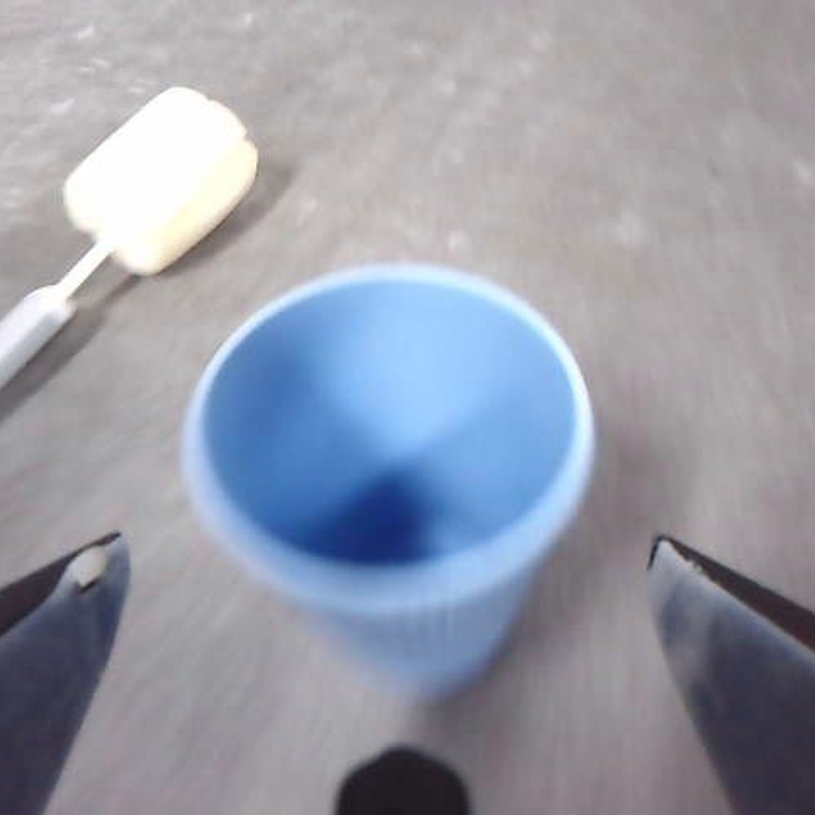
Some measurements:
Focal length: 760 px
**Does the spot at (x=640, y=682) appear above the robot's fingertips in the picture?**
no

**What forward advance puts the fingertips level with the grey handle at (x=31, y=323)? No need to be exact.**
18 centimeters

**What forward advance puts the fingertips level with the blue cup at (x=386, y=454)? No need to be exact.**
8 centimeters

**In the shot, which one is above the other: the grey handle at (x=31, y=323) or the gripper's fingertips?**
the grey handle at (x=31, y=323)

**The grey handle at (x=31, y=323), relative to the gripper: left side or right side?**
left

